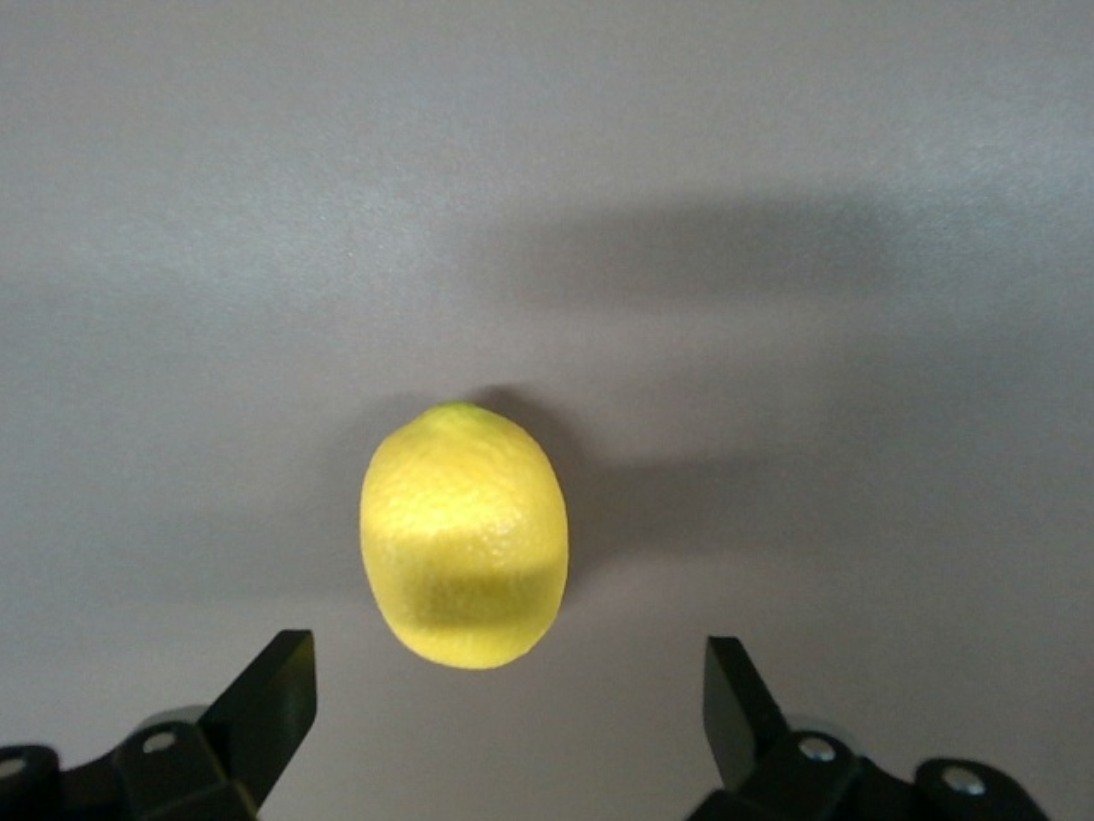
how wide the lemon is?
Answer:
6 cm.
